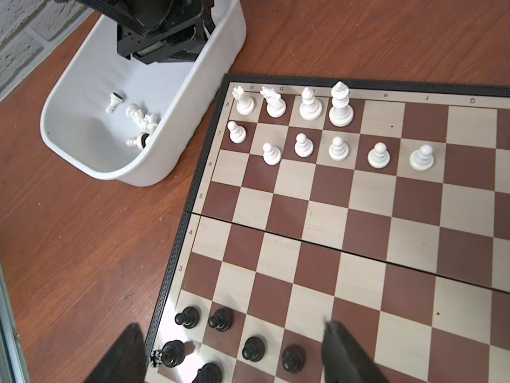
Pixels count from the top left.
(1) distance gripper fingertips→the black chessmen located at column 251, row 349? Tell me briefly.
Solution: The gap is 0.163 metres.
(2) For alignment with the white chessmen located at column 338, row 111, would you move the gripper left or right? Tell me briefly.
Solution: The white chessmen located at column 338, row 111? right.
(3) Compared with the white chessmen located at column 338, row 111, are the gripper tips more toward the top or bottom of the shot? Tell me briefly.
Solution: The gripper tips are closer to the bottom edge than the white chessmen located at column 338, row 111.
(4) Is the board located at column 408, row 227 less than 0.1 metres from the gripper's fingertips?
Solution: nope
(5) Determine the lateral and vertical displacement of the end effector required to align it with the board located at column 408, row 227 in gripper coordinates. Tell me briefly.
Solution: Shift 0.134 metres right and 0.059 metres down.
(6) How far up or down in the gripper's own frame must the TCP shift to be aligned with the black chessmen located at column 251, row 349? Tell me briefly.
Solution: Shift 0.136 metres down.
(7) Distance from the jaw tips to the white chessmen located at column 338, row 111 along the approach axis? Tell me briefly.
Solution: Roughly 0.196 metres.
